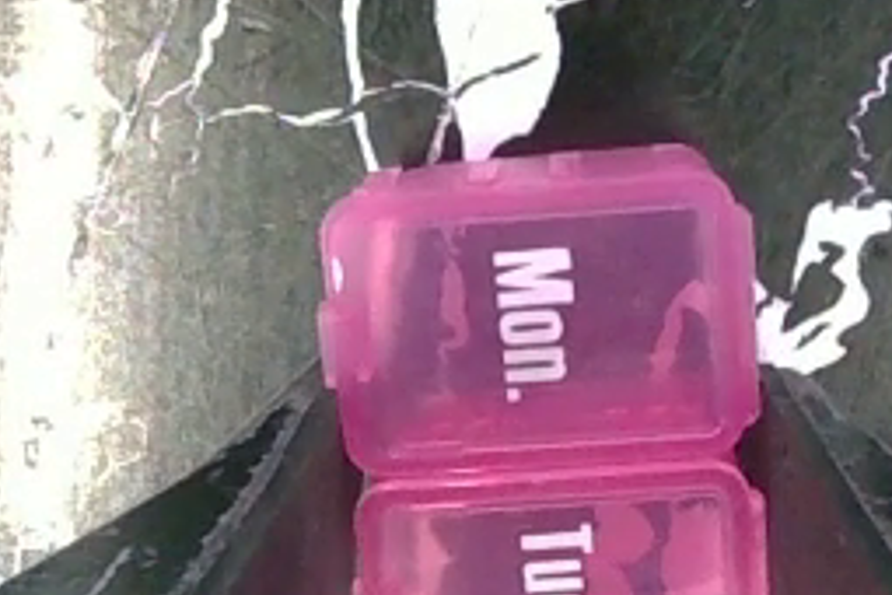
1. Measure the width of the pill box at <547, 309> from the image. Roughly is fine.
~29 mm.
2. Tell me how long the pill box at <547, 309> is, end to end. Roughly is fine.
~41 mm.
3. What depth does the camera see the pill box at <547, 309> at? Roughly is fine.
~128 mm.
